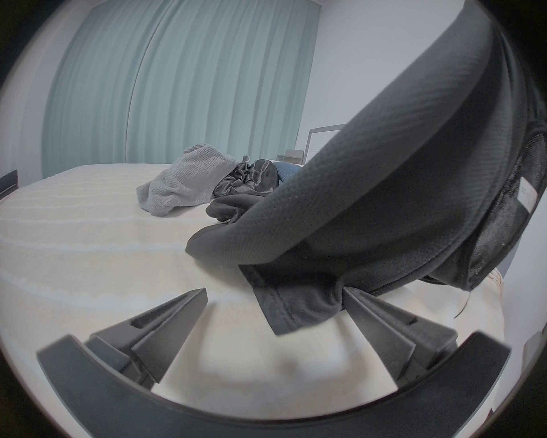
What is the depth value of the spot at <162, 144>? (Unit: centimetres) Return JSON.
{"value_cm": 104.9}
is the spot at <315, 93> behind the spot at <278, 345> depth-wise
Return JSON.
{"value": true}
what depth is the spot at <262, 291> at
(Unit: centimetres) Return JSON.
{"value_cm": 11.8}
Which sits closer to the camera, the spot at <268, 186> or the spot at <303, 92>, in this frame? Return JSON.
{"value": "spot at <268, 186>"}
